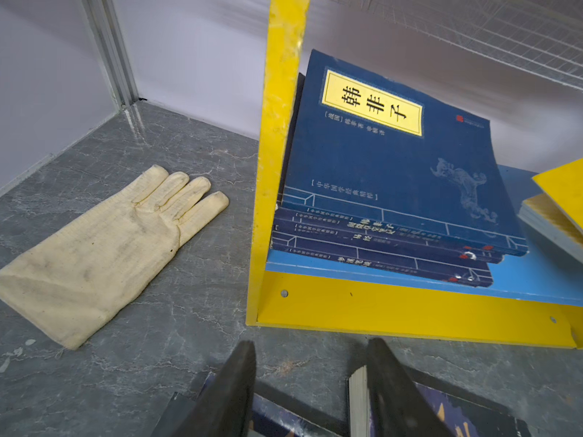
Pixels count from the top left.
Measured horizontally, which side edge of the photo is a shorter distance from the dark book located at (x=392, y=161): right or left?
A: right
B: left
A
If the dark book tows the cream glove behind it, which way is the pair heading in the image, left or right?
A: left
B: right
B
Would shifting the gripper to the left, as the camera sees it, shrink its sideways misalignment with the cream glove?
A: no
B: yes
B
